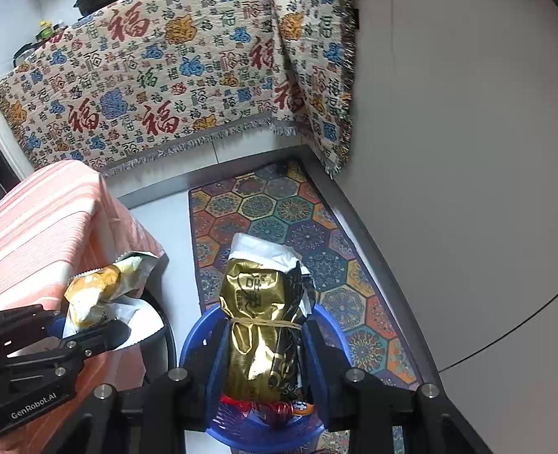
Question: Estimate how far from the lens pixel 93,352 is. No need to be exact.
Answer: about 115 millimetres

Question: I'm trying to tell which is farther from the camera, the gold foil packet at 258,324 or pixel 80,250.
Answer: pixel 80,250

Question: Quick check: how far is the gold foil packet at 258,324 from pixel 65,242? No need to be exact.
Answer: about 271 millimetres

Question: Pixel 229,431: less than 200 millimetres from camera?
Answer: no

